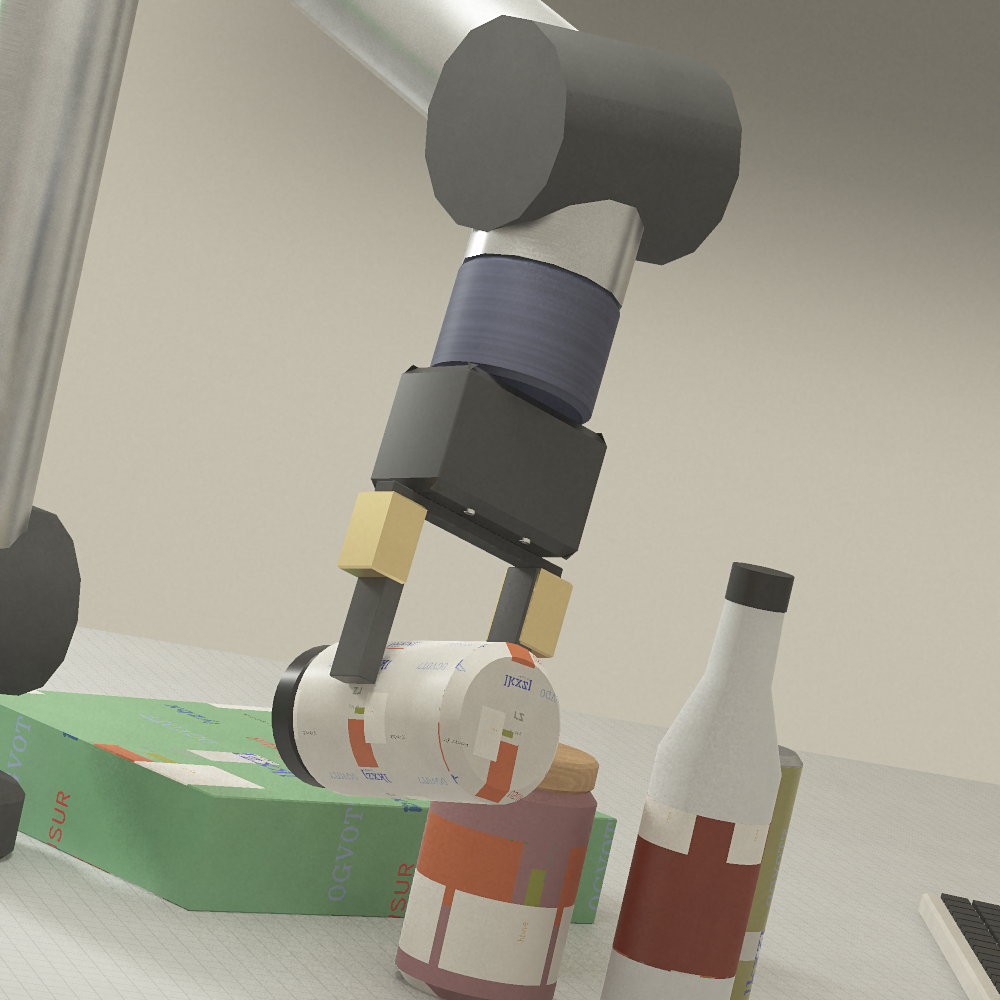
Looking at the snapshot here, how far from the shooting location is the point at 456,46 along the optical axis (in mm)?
1916

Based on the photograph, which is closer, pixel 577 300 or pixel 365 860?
pixel 577 300

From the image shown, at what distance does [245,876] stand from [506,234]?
0.423 meters

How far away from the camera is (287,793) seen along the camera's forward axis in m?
2.166

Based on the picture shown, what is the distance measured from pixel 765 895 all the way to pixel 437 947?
191mm

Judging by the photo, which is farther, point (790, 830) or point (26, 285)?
point (790, 830)

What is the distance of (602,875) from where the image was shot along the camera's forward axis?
2.312 m

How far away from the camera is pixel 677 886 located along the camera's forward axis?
2.027 metres

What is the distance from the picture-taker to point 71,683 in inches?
107.14

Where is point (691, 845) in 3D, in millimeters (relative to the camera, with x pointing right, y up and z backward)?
(89, -161, -2025)

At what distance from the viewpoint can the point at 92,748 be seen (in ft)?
7.169

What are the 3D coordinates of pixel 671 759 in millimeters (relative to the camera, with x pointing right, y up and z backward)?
(80, -122, -2032)

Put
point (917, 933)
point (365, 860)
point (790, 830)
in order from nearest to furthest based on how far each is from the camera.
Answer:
point (365, 860), point (917, 933), point (790, 830)

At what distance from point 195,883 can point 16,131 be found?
375 millimetres

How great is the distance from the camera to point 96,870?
216.9cm

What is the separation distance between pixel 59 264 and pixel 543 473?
0.346 meters

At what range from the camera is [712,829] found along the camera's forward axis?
6.638ft
